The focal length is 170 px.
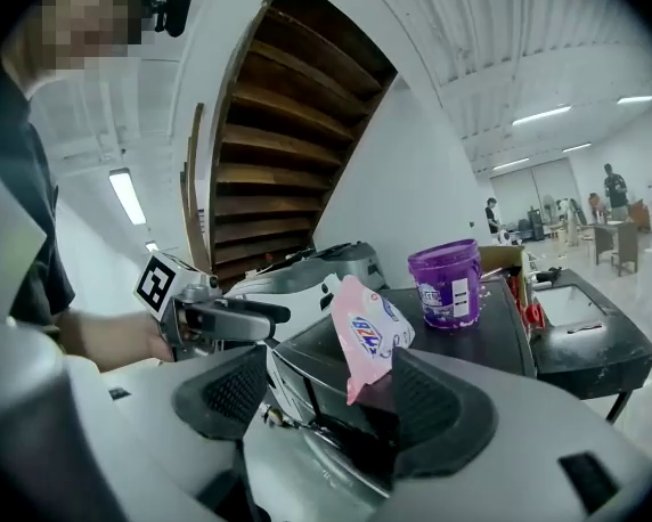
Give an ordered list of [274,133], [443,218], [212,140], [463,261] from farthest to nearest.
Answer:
[443,218]
[274,133]
[212,140]
[463,261]

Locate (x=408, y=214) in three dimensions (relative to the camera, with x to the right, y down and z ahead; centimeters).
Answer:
(74.3, -42.1, 144.4)

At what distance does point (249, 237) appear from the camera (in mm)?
1578

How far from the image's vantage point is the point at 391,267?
165.0 centimetres

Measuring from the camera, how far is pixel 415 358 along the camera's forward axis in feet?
0.22

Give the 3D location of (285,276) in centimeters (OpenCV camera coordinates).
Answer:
(-18.6, 7.0, 78.0)

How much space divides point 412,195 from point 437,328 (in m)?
1.38

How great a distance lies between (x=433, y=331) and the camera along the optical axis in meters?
0.34

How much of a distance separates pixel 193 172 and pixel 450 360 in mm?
1756

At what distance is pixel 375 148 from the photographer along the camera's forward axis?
1429mm

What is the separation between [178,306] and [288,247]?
2.00 m

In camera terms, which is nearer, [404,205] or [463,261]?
[463,261]

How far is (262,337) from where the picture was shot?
16.2 cm

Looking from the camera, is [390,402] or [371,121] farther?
[371,121]

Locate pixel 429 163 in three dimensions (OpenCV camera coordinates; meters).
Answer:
(0.882, -0.847, 1.246)

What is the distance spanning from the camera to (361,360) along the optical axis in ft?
0.69

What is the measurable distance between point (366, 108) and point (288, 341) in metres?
1.87

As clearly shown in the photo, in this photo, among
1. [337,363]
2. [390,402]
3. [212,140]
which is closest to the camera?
[390,402]

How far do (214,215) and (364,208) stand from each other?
133.7 centimetres

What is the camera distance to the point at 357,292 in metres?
0.28

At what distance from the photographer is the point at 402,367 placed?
70 mm

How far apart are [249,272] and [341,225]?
1134mm
